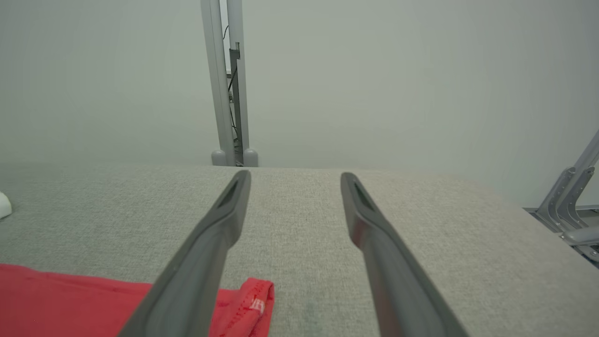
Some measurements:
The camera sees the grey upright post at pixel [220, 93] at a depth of 54 cm.
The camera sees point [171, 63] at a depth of 50 cm.
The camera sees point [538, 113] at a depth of 56 cm.
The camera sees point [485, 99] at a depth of 55 cm.
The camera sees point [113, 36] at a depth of 47 cm.
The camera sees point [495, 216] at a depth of 25 cm.
